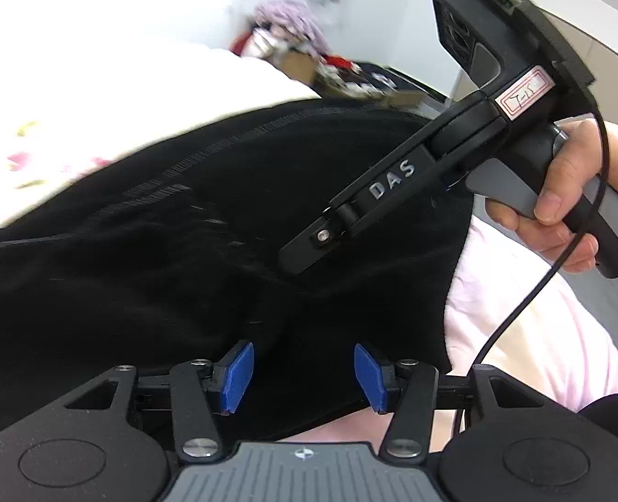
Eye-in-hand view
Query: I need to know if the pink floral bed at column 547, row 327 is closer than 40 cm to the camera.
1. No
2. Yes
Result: 2.
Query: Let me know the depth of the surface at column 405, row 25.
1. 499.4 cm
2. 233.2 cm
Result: 2.
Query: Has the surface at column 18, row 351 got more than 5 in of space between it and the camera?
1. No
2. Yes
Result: 2.
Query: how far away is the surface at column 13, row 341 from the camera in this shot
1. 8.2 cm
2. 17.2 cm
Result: 2.
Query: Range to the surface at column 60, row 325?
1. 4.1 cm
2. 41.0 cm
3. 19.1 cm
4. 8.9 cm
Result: 3.
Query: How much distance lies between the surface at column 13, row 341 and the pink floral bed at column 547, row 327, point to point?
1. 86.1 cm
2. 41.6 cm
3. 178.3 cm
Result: 2.
